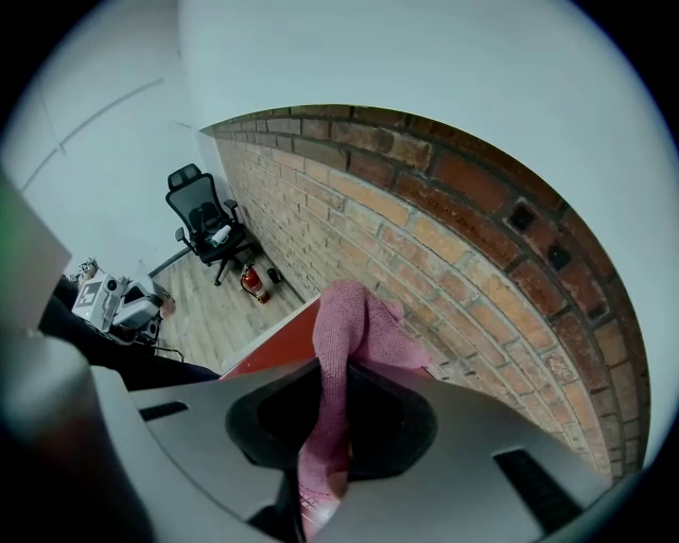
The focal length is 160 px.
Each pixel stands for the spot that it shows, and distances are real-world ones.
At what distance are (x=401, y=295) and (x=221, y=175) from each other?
2129 mm

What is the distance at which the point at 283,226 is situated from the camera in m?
0.82

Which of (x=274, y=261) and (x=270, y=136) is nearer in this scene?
(x=270, y=136)

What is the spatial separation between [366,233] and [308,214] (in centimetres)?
27.7

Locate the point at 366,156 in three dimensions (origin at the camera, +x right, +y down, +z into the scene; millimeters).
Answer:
(56, -240, 271)

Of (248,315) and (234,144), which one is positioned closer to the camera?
(234,144)

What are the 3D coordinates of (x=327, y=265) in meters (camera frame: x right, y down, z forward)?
(-0.045, -0.051, 0.671)

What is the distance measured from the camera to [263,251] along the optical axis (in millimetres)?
1746

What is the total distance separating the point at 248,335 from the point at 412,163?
1.54 meters

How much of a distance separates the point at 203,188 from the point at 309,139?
1481mm

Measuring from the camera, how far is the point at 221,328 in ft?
4.16

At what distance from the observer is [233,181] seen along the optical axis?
124.4 cm

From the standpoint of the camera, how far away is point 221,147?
1051 millimetres

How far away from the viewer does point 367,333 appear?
0.346ft

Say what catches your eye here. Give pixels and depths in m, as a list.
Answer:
- pink cloth (358, 330): 0.099 m
- black office chair (207, 217): 1.267 m

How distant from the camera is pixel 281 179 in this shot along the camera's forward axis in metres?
0.58

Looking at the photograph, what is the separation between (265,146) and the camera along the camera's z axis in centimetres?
51.9

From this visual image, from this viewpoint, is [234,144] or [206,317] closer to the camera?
[234,144]
